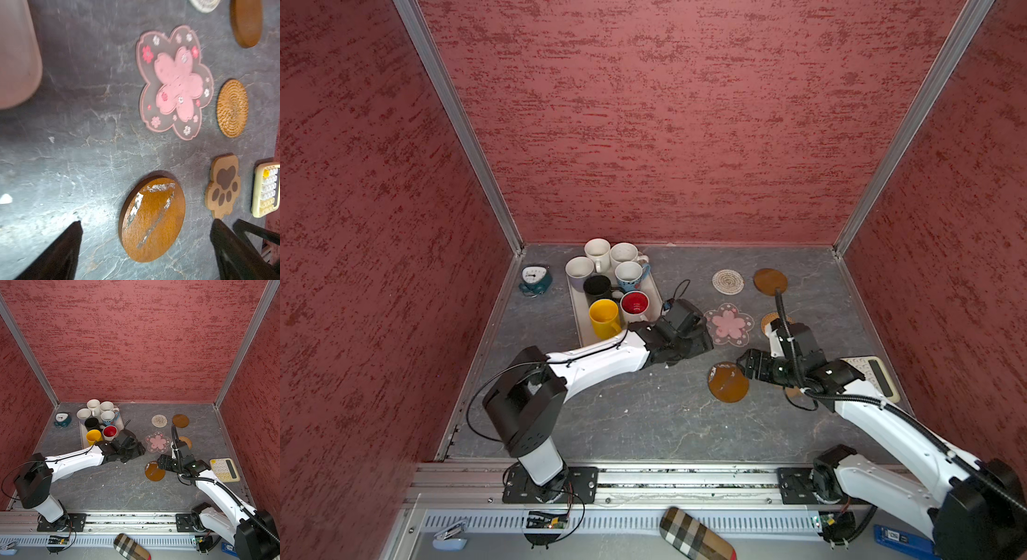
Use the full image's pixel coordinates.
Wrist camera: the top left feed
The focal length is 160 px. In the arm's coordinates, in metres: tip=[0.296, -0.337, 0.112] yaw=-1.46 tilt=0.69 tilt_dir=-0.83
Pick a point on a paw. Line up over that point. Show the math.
Paw: at (223, 186)
Where the gripper would land: (94, 181)
Offset right in the picture ≈ 0.249 m
Offset up in the picture ≈ -0.057 m
Picture right, in the arm's axes = (cos(yaw), sin(yaw)) = (cos(-1.46), sin(-1.46)) = (0.111, -0.994)
Picture up, in the arm's axes = (-sin(yaw), cos(yaw)) = (0.994, 0.111)
Move = offset right × picture right + offset up × picture up = 0.249 × (0.111, -0.994) + (-0.057) × (0.994, 0.111) = (-0.029, -0.254) m
Goal = tip + move = (0.296, -0.337) + (-0.029, -0.254) = (0.267, -0.591) m
Length of the move = √((-0.029)² + (-0.254)²) = 0.256 m
Lined up before the move (within 0.02 m)? 0.256 ≥ 0.02, so no
